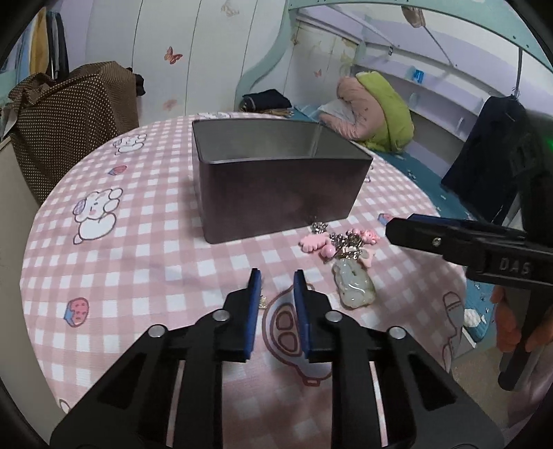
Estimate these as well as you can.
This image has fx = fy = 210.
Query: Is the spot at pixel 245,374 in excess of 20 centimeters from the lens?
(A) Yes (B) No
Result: (B) No
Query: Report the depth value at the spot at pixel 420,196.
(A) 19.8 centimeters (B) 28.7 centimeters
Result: (B) 28.7 centimeters
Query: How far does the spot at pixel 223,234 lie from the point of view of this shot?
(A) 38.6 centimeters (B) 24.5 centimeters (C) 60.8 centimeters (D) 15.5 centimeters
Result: (D) 15.5 centimeters
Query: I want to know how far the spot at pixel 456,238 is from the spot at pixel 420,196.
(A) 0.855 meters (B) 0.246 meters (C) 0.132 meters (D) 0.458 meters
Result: (B) 0.246 meters
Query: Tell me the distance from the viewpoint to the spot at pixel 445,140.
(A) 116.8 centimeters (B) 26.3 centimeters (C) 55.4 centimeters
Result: (A) 116.8 centimeters
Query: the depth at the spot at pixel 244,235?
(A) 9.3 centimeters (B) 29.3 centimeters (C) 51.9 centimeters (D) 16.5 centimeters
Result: (D) 16.5 centimeters
